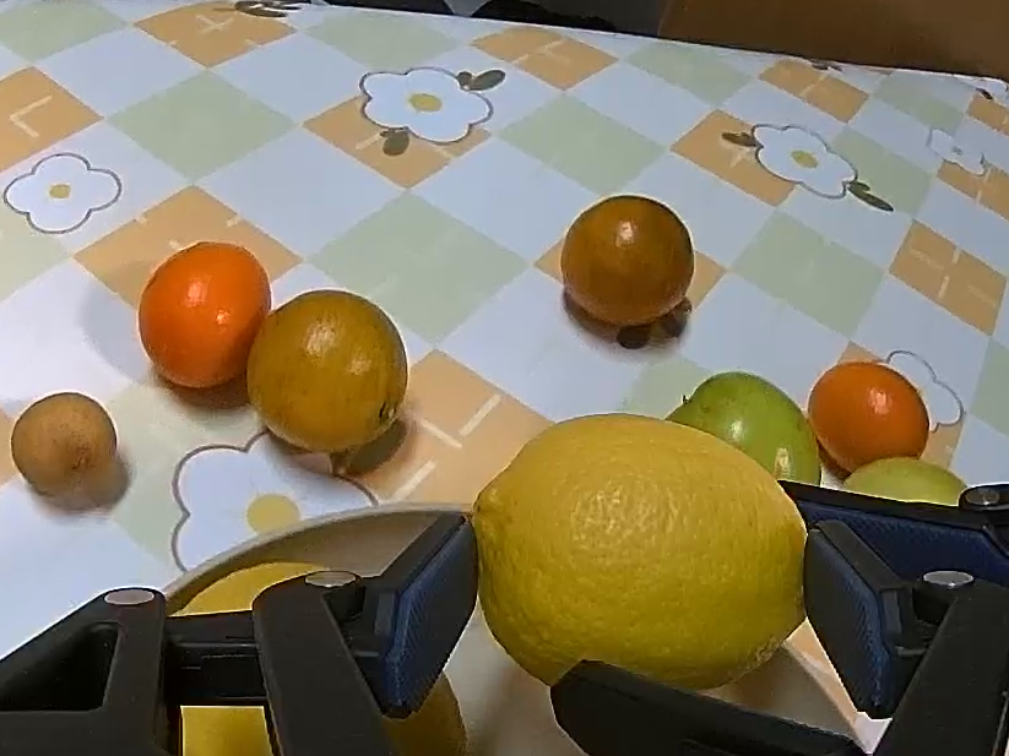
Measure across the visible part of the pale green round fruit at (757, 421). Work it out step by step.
Real size ≈ 4.0 cm
Opposite edges: (697, 388), (819, 455)
Size in pixels = √((819 - 697)² + (455 - 388)²) = 139 px
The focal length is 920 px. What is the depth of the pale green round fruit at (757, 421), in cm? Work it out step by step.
Distance = focal length × real size / size in pixels = 920 × 4.0 / 139 = 26.5 cm
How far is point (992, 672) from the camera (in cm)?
8.1
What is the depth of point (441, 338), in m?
0.287
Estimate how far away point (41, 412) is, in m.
0.193
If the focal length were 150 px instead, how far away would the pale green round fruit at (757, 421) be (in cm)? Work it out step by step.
Distance = focal length × real size / size in pixels = 150 × 4.0 / 139 = 4.3 cm
